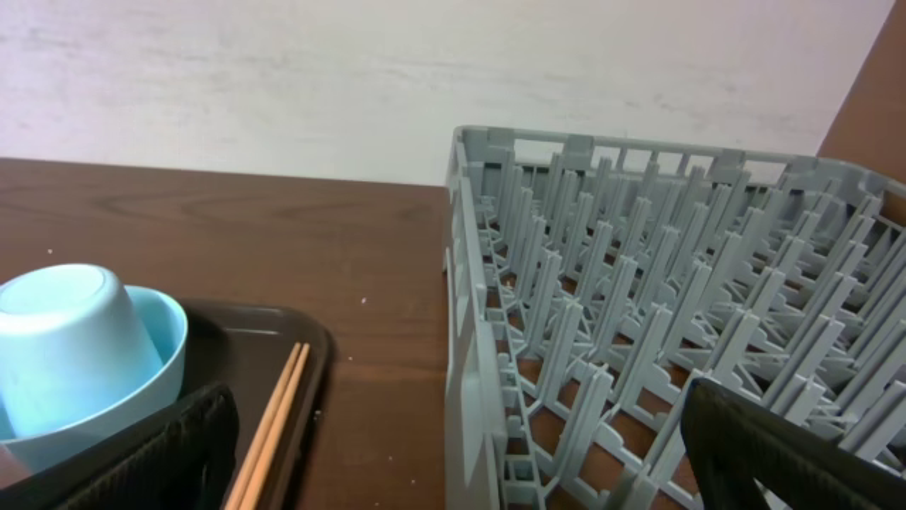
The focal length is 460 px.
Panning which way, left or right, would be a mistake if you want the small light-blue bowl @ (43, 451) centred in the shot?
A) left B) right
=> B
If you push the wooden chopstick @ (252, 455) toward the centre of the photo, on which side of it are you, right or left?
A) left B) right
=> A
